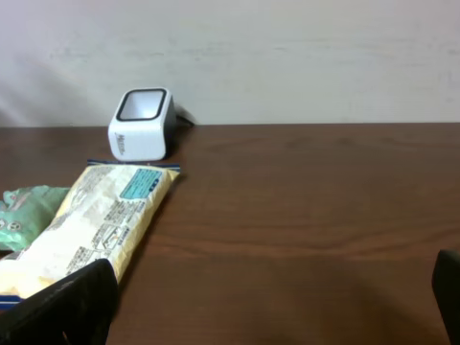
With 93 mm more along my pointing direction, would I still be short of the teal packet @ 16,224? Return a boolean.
True

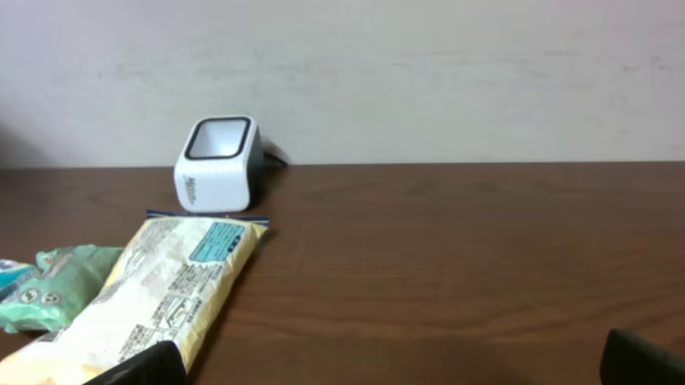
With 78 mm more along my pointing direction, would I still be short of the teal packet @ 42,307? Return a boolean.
True

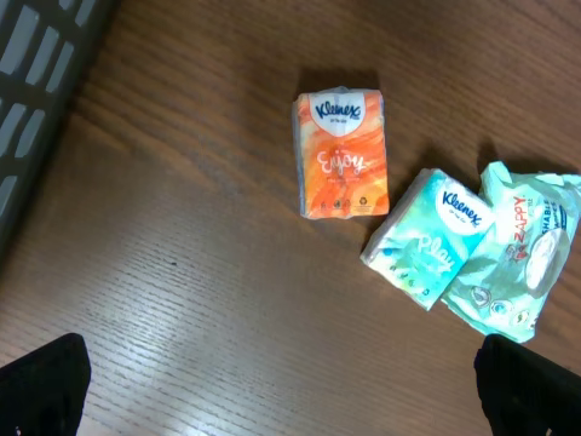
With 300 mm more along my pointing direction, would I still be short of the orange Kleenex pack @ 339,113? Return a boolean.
False

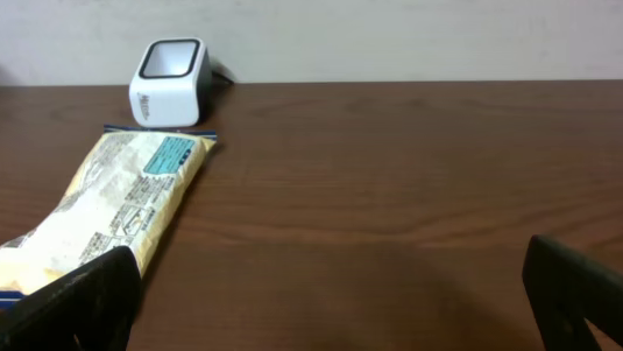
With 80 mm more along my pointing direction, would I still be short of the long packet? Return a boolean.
True

